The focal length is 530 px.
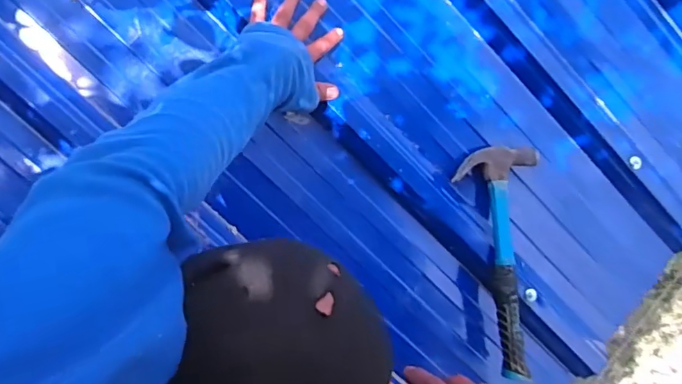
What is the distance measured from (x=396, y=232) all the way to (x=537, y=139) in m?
0.255

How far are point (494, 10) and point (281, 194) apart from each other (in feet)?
1.284

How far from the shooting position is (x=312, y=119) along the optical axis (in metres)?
0.701

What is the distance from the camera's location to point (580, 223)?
81.6 centimetres

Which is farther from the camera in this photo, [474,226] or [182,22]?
[474,226]

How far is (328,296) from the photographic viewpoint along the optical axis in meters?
0.287

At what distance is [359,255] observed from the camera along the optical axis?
0.729 metres

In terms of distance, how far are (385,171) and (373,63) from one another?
0.485 feet

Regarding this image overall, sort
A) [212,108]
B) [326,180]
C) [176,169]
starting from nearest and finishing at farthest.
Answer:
[176,169] → [212,108] → [326,180]

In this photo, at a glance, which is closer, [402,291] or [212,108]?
[212,108]

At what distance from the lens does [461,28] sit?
2.411 feet

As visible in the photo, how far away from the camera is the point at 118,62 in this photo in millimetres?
631

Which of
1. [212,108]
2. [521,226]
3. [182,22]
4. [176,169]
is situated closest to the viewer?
[176,169]

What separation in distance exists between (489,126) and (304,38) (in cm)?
29.9

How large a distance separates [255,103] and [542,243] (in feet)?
1.706

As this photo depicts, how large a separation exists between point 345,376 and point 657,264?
0.774 metres

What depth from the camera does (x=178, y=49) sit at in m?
0.653

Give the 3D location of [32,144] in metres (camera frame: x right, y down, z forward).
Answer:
(-0.369, -0.057, 0.620)

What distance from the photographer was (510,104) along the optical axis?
0.762m

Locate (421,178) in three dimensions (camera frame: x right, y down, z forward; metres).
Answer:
(0.109, -0.019, 0.721)

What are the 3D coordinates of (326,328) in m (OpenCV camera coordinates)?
(-0.008, 0.070, 0.274)

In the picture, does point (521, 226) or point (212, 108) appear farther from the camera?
point (521, 226)

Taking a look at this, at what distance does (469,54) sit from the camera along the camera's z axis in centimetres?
74.3
